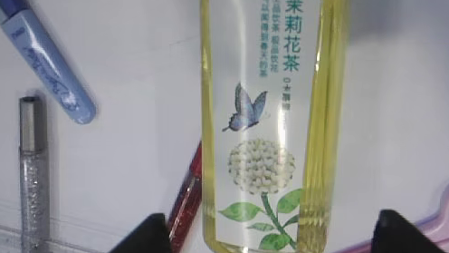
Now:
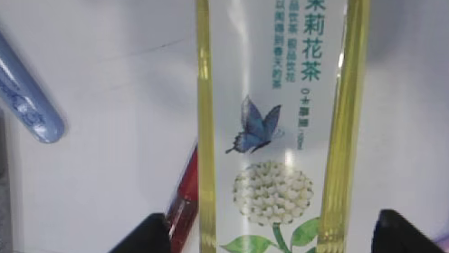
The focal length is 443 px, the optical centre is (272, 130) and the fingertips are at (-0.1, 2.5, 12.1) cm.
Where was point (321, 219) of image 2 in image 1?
[303, 193]
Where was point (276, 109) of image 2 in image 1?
[263, 94]
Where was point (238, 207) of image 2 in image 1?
[232, 177]
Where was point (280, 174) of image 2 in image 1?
[267, 150]
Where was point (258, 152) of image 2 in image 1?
[249, 130]
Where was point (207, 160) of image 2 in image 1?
[208, 137]
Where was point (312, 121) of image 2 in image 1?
[293, 105]
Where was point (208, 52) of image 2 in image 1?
[208, 46]
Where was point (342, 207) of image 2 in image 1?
[322, 186]
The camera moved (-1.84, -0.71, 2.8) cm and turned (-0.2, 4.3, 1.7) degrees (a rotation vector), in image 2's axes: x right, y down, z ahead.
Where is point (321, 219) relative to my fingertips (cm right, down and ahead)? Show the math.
Match in image 1: (303, 193)
Lens distortion: small
Corrected for the turn = (303, 193) rotated by (0.2, -4.3, -1.7) degrees = (272, 191)
Disparity in x = 272 - 321 = -49 px
Pixels from centre = 272 - 272 = 0 px
Depth = (focal length * move right - pixels from centre * move ahead) / disparity = (443 * (-1.84) - 0 * 2.8) / (-49) = (-815.12 - 0) / (-49) = -815.12 / (-49) = 16.6 cm
Right of the camera = (x - centre x) * depth / focal length = (321 - 272) * 16.6 / 443 = 1.8 cm
Down from the camera = (y - centre y) * depth / focal length = (219 - 130) * 16.6 / 443 = 3.3 cm
Offset = (right, down, depth) - fingertips = (1.8, 3.3, 16.6) - (-0.1, 2.5, 12.1) = (1.9, 0.8, 4.5) cm
If I closed now, would that point be between the fingertips? no
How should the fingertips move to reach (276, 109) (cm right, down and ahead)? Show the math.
Match in image 1: (263, 94)
Lens distortion: small
Corrected for the turn = (263, 94) rotated by (0.2, -4.3, -1.7) degrees = (229, 93)
Disparity in x = 229 - 276 = -47 px
Pixels from centre = 229 - 272 = -43 px
Depth = (focal length * move right - pixels from centre * move ahead) / disparity = (443 * (-1.84) - (-43) * 2.8) / (-47) = (-815.12 - (-120.4)) / (-47) = -694.72 / (-47) = 14.8 cm
Right of the camera = (x - centre x) * depth / focal length = (276 - 272) * 14.8 / 443 = 0.1 cm
Down from the camera = (y - centre y) * depth / focal length = (109 - 130) * 14.8 / 443 = -0.7 cm
Offset = (right, down, depth) - fingertips = (0.1, -0.7, 14.8) - (-0.1, 2.5, 12.1) = (0.2, -3.2, 2.7) cm
If I closed now, would that point be between the fingertips? no
